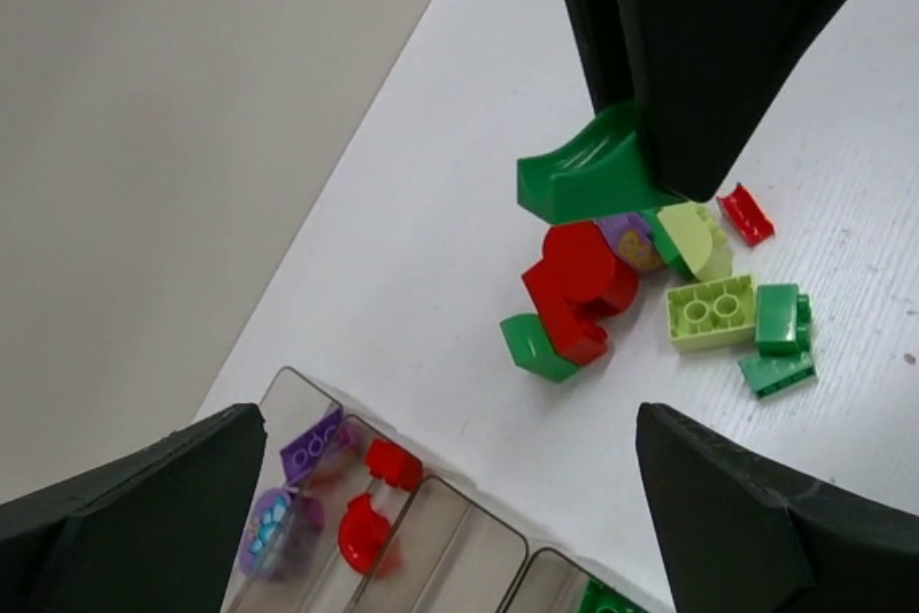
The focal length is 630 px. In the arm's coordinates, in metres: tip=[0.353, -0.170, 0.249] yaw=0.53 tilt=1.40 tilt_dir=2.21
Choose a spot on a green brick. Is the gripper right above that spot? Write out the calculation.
Green brick: pixel (713, 312)
Spot straight below the gripper: (693, 555)
Offset right in the image ≈ 0.036 m
Offset up in the image ≈ 0.124 m
Image right, in the arm's axes = (cos(yaw), sin(yaw)) = (cos(0.53), sin(0.53)) = (0.863, 0.506)
Image up, in the arm's axes = (-sin(yaw), cos(yaw)) = (-0.506, 0.863)
Move = offset right × image right + offset up × image up = 0.036 × (0.863, 0.506) + 0.124 × (-0.506, 0.863) = (-0.032, 0.125) m
New position = tip + move = (0.353, -0.170) + (-0.032, 0.125) = (0.321, -0.045) m
Length of the move = √((-0.032)² + 0.125²) = 0.129 m
Lined up (within 0.02 m)? 0.129 ≥ 0.02, so no
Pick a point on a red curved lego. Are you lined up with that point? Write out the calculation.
Red curved lego: pixel (742, 210)
Spot straight below the gripper: (693, 555)
Offset right in the image ≈ 0.063 m
Offset up in the image ≈ 0.185 m
Image right, in the arm's axes = (cos(yaw), sin(yaw)) = (cos(0.53), sin(0.53)) = (0.863, 0.506)
Image up, in the arm's axes = (-sin(yaw), cos(yaw)) = (-0.506, 0.863)
Move = offset right × image right + offset up × image up = 0.063 × (0.863, 0.506) + 0.185 × (-0.506, 0.863) = (-0.039, 0.192) m
New position = tip + move = (0.353, -0.170) + (-0.039, 0.192) = (0.314, 0.022) m
Length of the move = √((-0.039)² + 0.192²) = 0.196 m
Lined up (within 0.02 m)? 0.196 ≥ 0.02, so no
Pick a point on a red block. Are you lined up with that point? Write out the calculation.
Red block: pixel (387, 460)
Spot straight below the gripper: (693, 555)
Offset right in the image ≈ -0.170 m
Offset up in the image ≈ 0.068 m
Image right, in the arm's axes = (cos(yaw), sin(yaw)) = (cos(0.53), sin(0.53)) = (0.863, 0.506)
Image up, in the arm's axes = (-sin(yaw), cos(yaw)) = (-0.506, 0.863)
Move = offset right × image right + offset up × image up = -0.170 × (0.863, 0.506) + 0.068 × (-0.506, 0.863) = (-0.181, -0.027) m
New position = tip + move = (0.353, -0.170) + (-0.181, -0.027) = (0.172, -0.197) m
Length of the move = √((-0.181)² + (-0.027)²) = 0.183 m
Lined up (within 0.02 m)? 0.183 ≥ 0.02, so no
